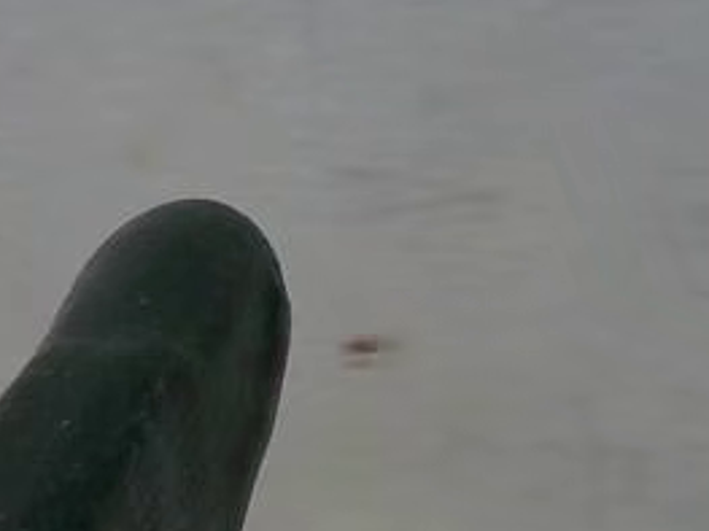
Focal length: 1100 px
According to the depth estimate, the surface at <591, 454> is 12.8 in from the camera.
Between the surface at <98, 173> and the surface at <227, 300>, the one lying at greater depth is the surface at <98, 173>.
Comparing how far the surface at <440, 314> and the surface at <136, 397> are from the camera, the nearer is the surface at <136, 397>.
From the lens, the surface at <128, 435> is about 2.8 in away.
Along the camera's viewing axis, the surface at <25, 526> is 2.5 in out.
